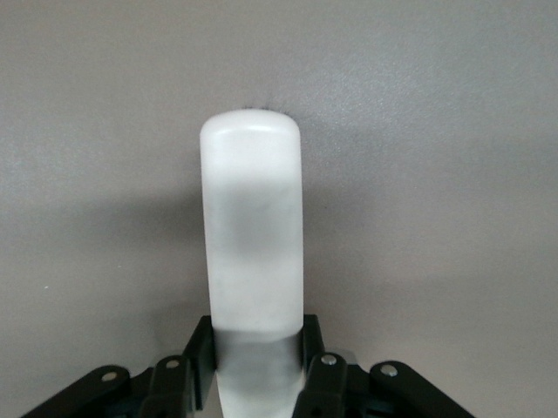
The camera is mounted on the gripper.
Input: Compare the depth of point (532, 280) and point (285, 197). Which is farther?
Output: Point (532, 280)
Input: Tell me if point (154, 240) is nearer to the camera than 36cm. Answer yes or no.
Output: Yes
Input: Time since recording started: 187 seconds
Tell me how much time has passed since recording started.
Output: 187 seconds have passed since recording started.
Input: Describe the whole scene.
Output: A smooth, rounded white object stands upright in the middle of the view, with black gripper parts on both sides of its lower portion. Behind it is a plain grey surface with soft shadows.
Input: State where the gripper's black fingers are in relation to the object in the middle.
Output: The black fingers are on either side of the object's lower part.
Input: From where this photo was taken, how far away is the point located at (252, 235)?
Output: ~13.3cm
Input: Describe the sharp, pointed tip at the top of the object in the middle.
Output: The top isn't pointed; it's blunt and rounded.
